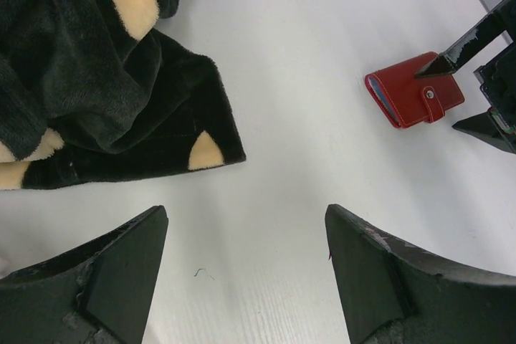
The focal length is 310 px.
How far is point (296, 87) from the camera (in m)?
0.351
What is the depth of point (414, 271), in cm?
7.1
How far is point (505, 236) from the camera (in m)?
0.336
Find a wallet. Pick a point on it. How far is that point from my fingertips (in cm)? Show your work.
Where the fingertips would meet: at (245, 211), depth ≈ 14.9 cm
Wallet: at (415, 100), depth ≈ 35.1 cm
Forward = object depth − fingertip depth = 35.1 − 14.9 = 20.2 cm
Right of the fingertips ≈ 19.1 cm
Down from the fingertips ≈ -10.1 cm
Total distance = √(forward² + right² + down²) = √(20.2² + 19.1² + (-10.1)²) = 29.6 cm
